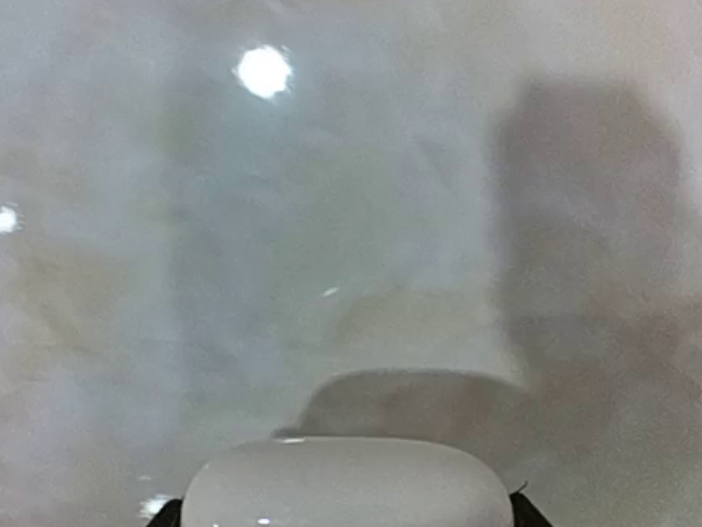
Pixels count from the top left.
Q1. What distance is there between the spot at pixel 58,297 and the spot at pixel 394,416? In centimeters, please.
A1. ~8.6 centimeters

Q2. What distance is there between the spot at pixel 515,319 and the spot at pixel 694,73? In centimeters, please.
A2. ~6.6 centimeters

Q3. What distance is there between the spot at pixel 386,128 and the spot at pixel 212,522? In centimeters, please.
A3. ~7.8 centimeters

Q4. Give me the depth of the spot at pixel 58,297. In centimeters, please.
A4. 12.6 centimeters.

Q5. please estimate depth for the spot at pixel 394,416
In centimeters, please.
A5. Its depth is about 12.3 centimeters.

